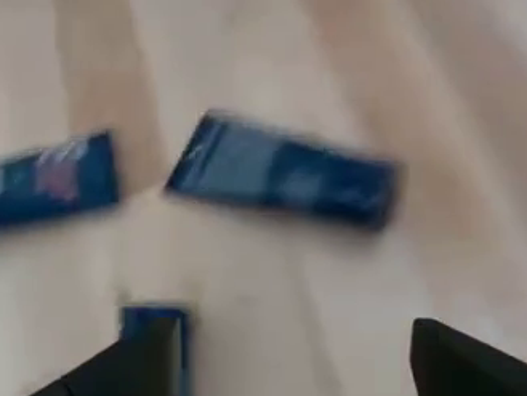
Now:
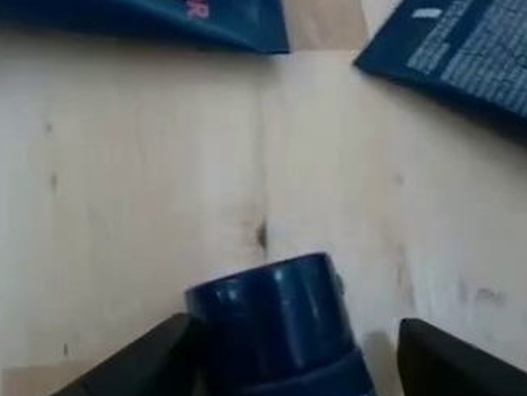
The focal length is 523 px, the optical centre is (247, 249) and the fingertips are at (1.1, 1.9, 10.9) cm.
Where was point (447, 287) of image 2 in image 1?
[222, 301]
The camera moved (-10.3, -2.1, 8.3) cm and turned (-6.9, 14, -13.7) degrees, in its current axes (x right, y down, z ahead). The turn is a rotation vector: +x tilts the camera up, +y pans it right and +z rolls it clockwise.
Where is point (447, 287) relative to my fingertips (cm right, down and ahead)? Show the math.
Match in image 1: (222, 301)
Lens distortion: small
Without the rotation = (222, 301) rotated by (6.9, -14, 13.7) degrees = (87, 216)
Disparity in x = 87 - 447 = -360 px
Pixels from centre = 87 - 247 = -160 px
Depth = (focal length · move right - pixels from centre · move ahead) / disparity = (523 · (-10.3) - (-160) · 8.3) / (-360) = (-5386.9 - (-1328)) / (-360) = -4058.9 / (-360) = 11.3 cm
Right of the camera = (x - centre x) · depth / focal length = (447 - 247) · 11.3 / 523 = 4.3 cm
Down from the camera = (y - centre y) · depth / focal length = (287 - 249) · 11.3 / 523 = 0.8 cm
From the fingertips = (right, down, depth) - fingertips = (4.3, 0.8, 11.3) - (1.1, 1.9, 10.9) = (3.2, -1.1, 0.4) cm
Between the fingers? maybe
